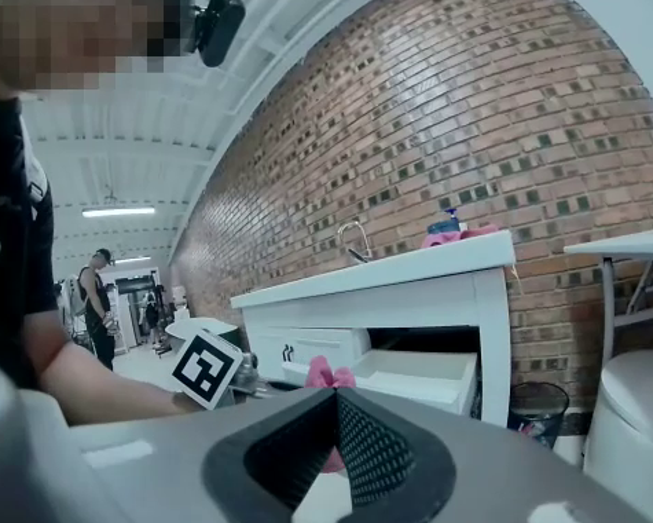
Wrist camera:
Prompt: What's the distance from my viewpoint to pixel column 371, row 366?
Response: about 0.46 m

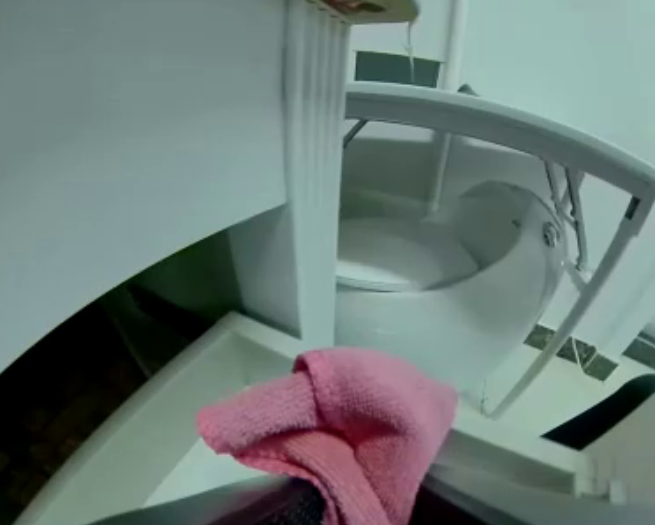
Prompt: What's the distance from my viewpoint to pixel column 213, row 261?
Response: about 0.18 m

